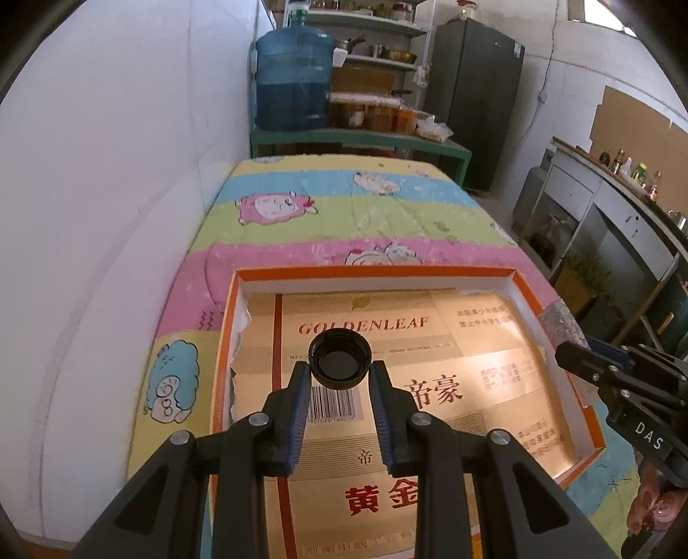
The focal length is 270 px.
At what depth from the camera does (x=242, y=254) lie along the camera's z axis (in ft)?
0.912

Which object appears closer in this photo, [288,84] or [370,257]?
[370,257]

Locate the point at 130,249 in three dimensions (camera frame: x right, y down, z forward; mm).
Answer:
(-181, -44, 172)

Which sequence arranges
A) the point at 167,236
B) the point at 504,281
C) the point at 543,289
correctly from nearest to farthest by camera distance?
the point at 167,236 < the point at 504,281 < the point at 543,289

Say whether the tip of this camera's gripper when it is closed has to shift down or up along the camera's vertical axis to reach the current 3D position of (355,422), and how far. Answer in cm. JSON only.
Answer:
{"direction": "down", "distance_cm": 4.6}

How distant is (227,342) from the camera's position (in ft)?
0.568

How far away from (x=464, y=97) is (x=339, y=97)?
126.9 cm

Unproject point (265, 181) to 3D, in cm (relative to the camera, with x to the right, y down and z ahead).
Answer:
(-13.5, -21.5, 43.0)

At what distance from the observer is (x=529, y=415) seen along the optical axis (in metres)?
0.167

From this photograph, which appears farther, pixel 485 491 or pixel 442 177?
pixel 442 177

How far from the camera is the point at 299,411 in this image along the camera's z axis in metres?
0.089

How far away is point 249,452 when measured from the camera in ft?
0.208

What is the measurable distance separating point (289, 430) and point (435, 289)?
22.1cm

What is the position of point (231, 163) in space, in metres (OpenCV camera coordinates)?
(-0.244, -0.309, 0.501)

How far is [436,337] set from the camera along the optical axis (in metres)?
0.217

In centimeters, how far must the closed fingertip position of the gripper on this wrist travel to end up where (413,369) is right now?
8.6

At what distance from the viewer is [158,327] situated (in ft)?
0.694

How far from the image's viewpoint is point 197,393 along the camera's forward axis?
166 mm

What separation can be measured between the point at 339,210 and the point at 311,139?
54.7cm

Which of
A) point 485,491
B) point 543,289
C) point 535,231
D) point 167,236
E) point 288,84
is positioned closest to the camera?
point 485,491

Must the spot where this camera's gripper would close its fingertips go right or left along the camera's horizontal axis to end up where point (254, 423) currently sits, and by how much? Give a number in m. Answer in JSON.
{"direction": "left", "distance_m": 0.028}

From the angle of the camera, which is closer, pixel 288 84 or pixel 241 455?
pixel 241 455

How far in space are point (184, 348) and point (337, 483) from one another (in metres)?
0.157

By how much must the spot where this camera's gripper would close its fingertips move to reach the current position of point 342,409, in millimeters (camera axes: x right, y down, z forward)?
(2, 38, 36)

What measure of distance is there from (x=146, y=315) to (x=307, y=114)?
813 millimetres

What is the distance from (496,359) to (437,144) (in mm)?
886

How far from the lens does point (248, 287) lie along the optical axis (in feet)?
0.740
